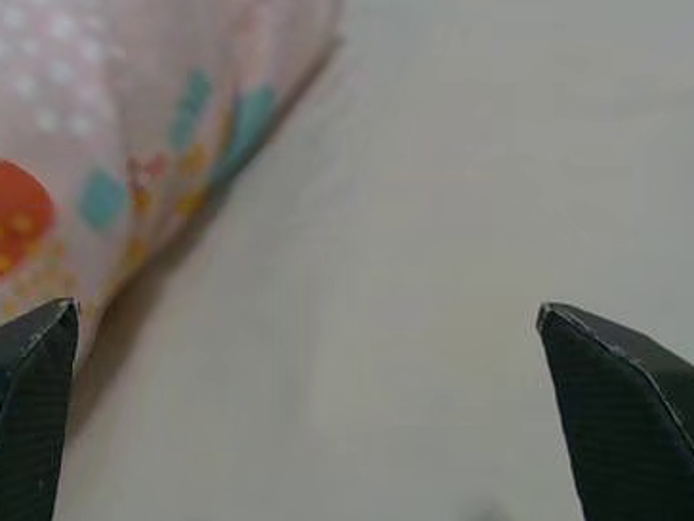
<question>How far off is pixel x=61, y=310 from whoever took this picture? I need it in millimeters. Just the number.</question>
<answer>107</answer>
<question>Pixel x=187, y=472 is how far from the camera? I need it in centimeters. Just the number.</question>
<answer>23</answer>
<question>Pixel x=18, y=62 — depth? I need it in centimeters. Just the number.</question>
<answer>23</answer>
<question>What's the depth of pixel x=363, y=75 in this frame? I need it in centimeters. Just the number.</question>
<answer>35</answer>
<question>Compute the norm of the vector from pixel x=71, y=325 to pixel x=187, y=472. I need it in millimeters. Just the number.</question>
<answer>132</answer>
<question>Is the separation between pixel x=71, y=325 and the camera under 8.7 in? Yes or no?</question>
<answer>yes</answer>
